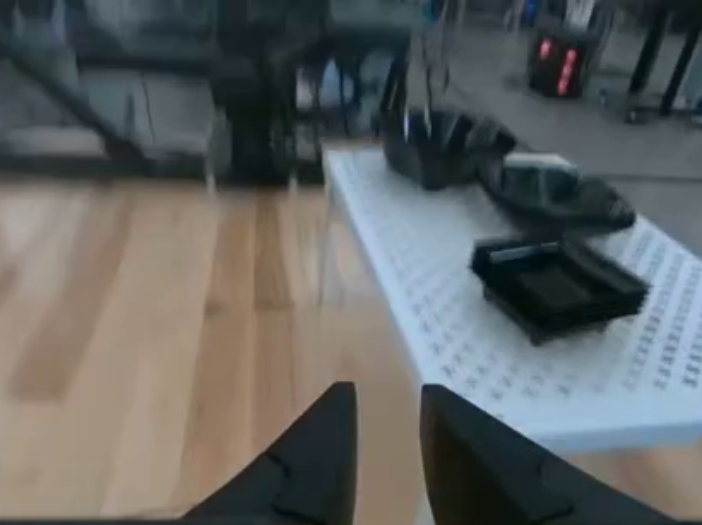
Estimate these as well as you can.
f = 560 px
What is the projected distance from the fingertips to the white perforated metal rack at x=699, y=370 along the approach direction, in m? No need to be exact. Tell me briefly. 0.14 m along the approach axis.
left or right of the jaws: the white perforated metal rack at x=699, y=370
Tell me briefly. right
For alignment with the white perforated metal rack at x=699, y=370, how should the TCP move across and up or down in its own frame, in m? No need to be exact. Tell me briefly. It's 0.16 m right and 0.06 m down.
